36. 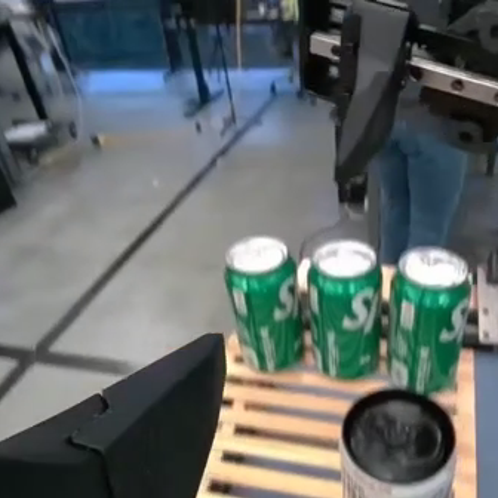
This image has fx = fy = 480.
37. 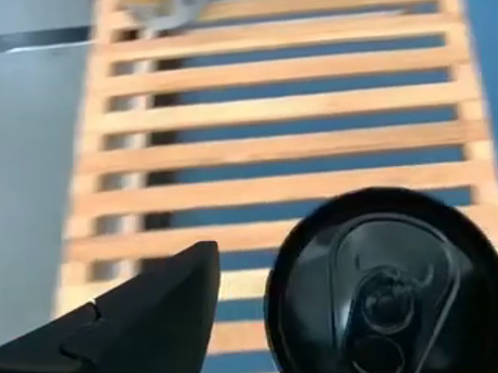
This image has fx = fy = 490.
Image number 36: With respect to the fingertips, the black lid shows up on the right side of the frame.
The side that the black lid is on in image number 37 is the right.
